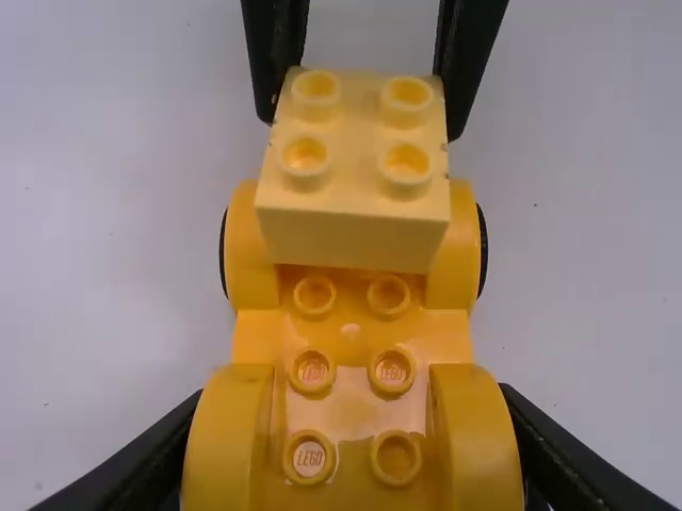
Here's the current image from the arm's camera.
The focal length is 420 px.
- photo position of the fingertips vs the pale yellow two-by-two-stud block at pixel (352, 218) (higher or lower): Lower.
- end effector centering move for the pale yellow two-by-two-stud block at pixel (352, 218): Left by 0.000 m, up by 0.048 m.
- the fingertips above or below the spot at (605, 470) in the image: Above.
